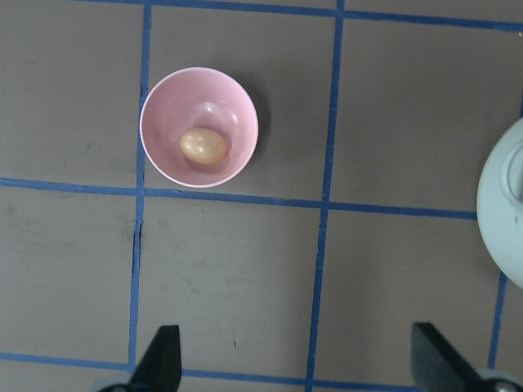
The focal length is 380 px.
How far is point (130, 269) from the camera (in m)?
0.500
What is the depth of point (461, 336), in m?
0.499
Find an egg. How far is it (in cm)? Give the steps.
Location: (203, 146)
Opposite edges: (180, 147), (226, 147)
Span in the image = 226 - 180 = 46 px
True span: about 5.7 cm
Depth = focal length * true span / span in the image = 380 * 5.7 / 46 = 47.1 cm
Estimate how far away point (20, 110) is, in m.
0.486
